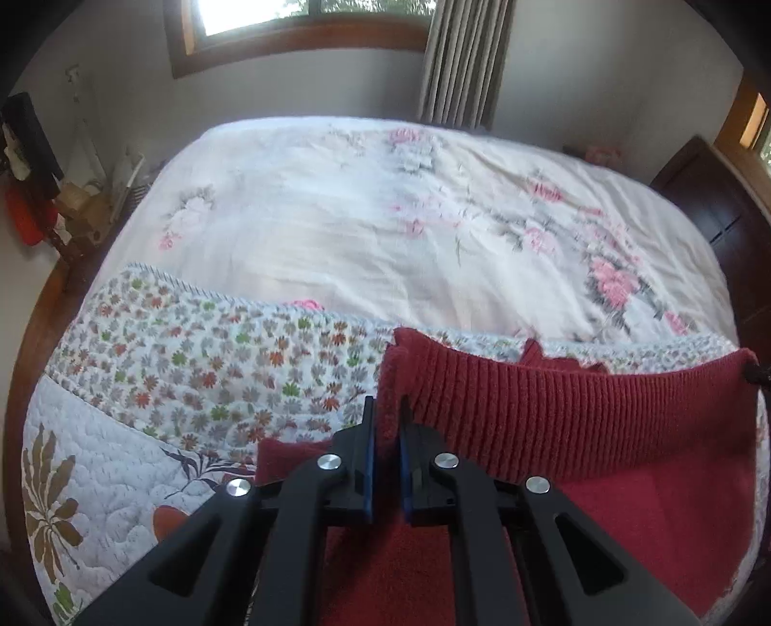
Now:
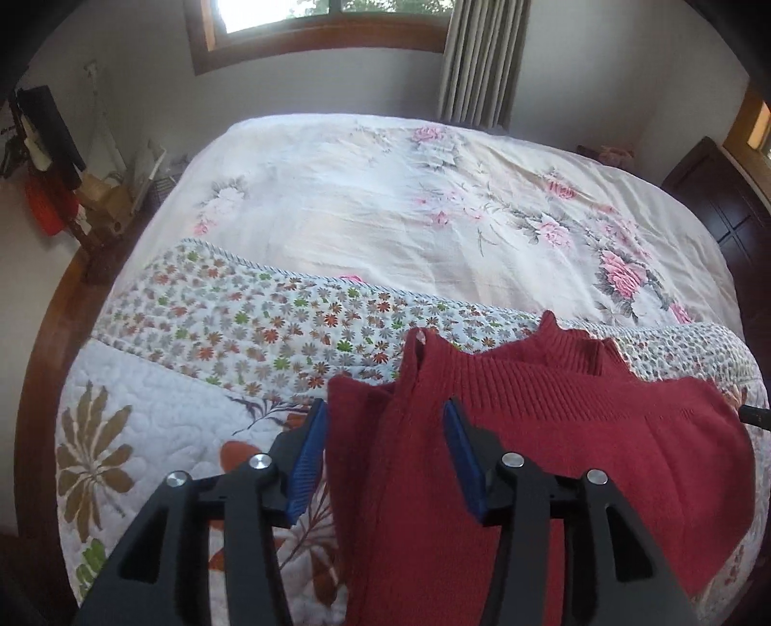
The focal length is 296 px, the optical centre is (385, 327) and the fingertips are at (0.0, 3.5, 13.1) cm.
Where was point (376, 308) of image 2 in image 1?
[330, 341]
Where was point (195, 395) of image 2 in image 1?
[132, 448]
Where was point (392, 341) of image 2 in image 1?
[346, 382]
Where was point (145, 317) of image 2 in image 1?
[88, 354]
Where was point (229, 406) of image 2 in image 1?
[164, 462]
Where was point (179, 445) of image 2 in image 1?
[116, 505]
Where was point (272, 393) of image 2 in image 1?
[209, 447]
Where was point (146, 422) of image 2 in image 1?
[87, 476]
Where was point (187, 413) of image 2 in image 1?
[123, 469]
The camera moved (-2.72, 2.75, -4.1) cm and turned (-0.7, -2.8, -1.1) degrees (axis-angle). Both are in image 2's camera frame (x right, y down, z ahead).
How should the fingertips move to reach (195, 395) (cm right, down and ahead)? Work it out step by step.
Same point in image 1: (132, 448)
Lens distortion: too large to triangulate
Estimated depth ≈ 18.3 cm
Right of the camera ≈ -14.1 cm
Down from the camera ≈ 5.1 cm
From the fingertips = (right, down, depth) - fingertips = (-14.1, 5.1, 18.3) - (0.0, 3.5, 13.1) = (-14.1, 1.6, 5.2) cm
Between the fingers? no
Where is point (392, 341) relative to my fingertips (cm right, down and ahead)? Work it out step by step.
Same point in image 1: (346, 382)
Lens distortion: small
Without the rotation = (346, 382) rotated by (0.7, 2.8, 1.1) degrees = (360, 377)
Shift in y = 377 - 341 = 36 px
Pixels from centre = 377 - 327 = 50 px
Depth = (focal length · move down - pixels from centre · move ahead) / shift = (296 · 2.75 - 50 · (-4.1)) / 36 = (814 - (-205)) / 36 = 1019 / 36 = 28.3 cm
Right of the camera = (x - centre x) · depth / focal length = (392 - 385) · 28.3 / 296 = 0.7 cm
Down from the camera = (y - centre y) · depth / focal length = (341 - 327) · 28.3 / 296 = 1.3 cm
From the fingertips = (right, down, depth) - fingertips = (0.7, 1.3, 28.3) - (0.0, 3.5, 13.1) = (0.7, -2.2, 15.2) cm
Between the fingers? no
